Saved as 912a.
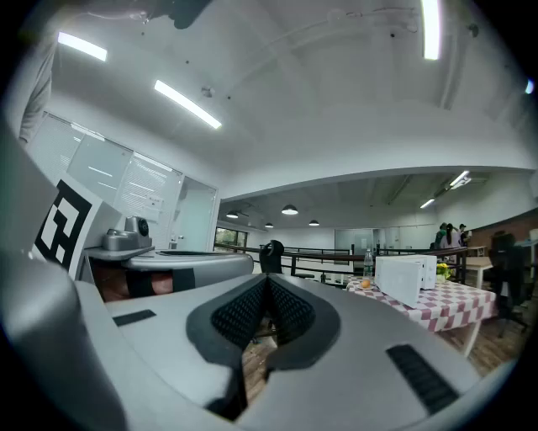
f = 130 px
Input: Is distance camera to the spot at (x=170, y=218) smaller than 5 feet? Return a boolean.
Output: false
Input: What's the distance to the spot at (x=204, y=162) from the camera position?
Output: 9.4 feet
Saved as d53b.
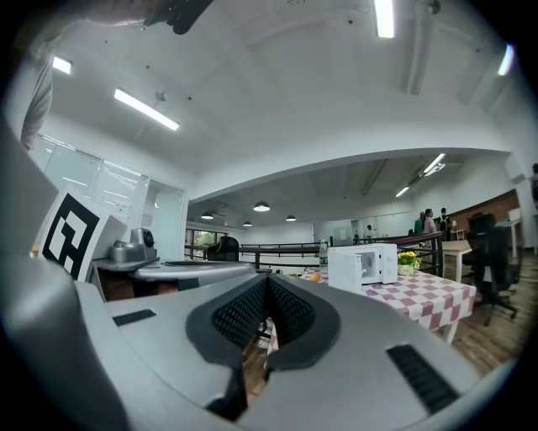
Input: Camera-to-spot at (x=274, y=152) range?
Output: 6.9 feet
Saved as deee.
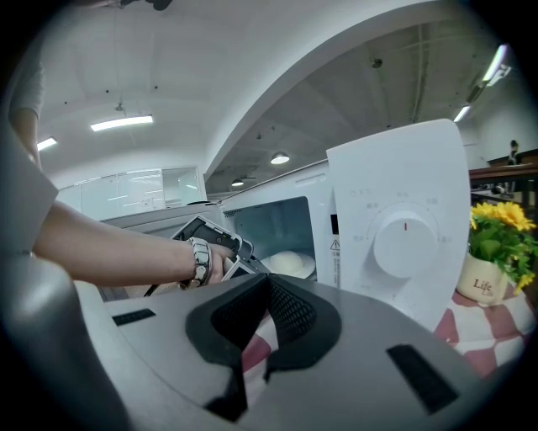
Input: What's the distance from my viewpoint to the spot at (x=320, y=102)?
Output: 8.3 feet
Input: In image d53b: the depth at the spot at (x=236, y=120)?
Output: 8.0 feet
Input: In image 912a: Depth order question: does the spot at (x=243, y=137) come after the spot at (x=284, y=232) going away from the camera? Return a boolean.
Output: false
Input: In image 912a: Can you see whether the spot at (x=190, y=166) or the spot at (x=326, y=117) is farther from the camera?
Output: the spot at (x=190, y=166)
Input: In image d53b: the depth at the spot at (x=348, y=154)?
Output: 4.9 feet
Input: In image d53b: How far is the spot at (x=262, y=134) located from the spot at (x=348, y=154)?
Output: 5.6 feet
